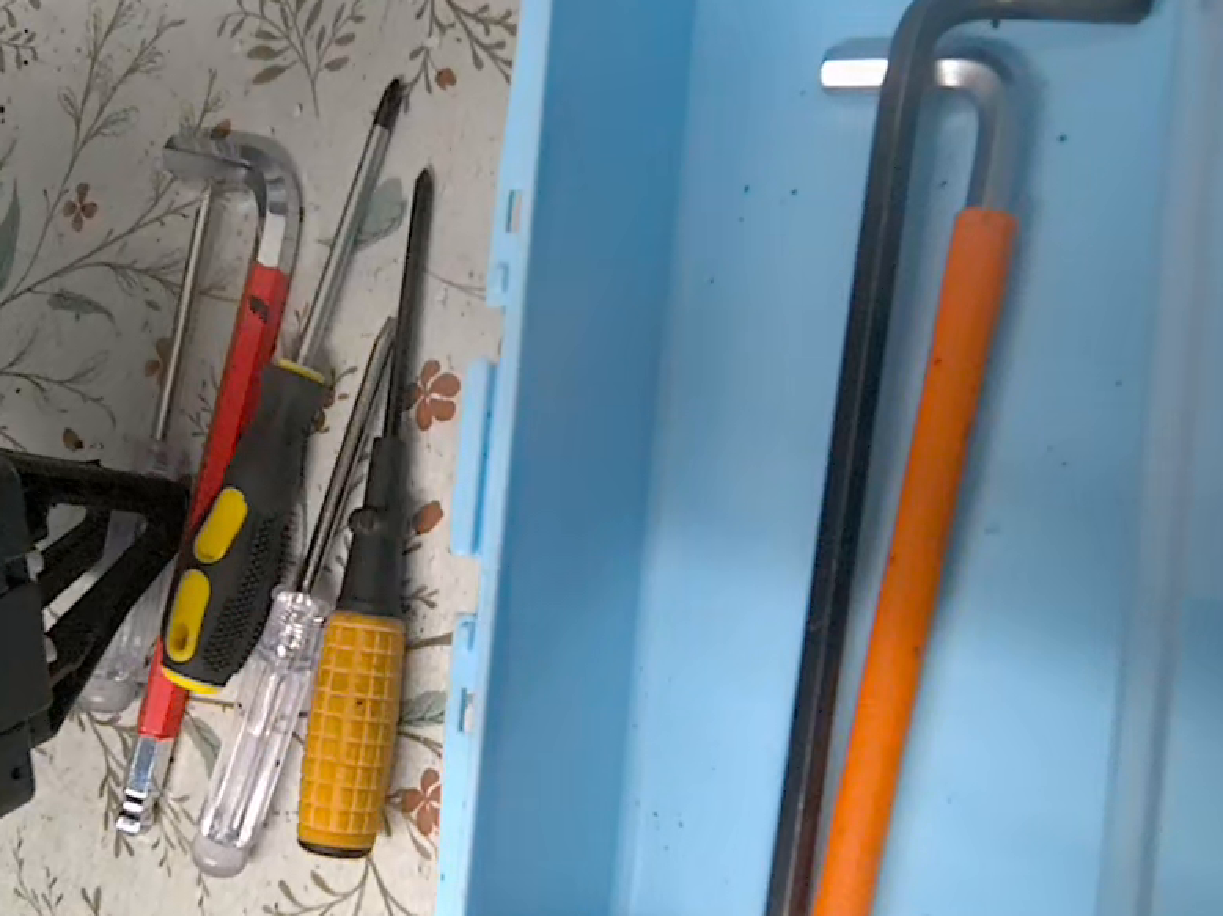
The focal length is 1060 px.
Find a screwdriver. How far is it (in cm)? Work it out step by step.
Pixel: (354, 704)
Opposite edges: (338, 857), (415, 179)
Size in the image = √((415 - 338)² + (857 - 179)²) = 682 px
Real size ≈ 16.1 cm
Distance = focal length × real size / size in the image = 1060 × 16.1 / 682 = 25.0 cm
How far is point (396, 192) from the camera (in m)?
0.28
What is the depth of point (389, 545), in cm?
26.5
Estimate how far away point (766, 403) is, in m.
0.23
